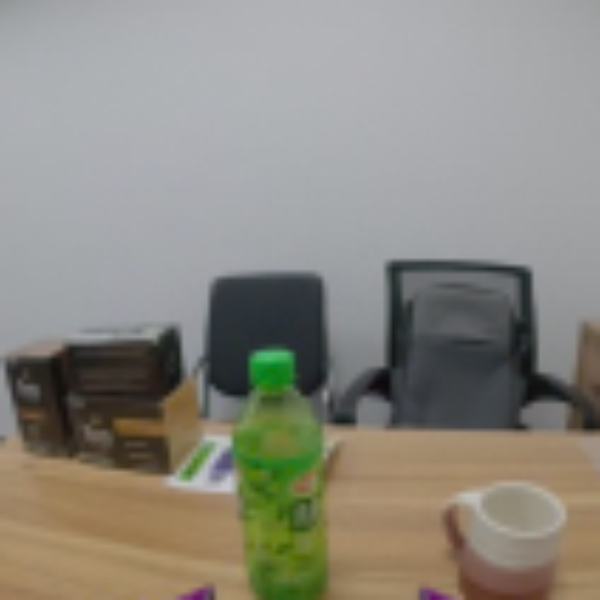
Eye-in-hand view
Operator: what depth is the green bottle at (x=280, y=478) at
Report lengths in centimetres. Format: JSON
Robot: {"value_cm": 36.6}
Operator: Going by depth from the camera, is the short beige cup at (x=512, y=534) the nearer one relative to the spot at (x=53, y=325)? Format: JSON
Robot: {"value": true}
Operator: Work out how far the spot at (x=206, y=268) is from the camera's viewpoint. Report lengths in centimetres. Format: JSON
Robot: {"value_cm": 189.5}
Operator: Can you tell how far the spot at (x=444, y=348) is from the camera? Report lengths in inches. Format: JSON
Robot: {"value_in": 48.6}
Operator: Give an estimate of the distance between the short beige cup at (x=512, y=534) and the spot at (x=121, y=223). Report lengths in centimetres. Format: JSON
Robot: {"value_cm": 190.5}
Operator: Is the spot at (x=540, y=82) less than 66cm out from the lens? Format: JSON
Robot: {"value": false}
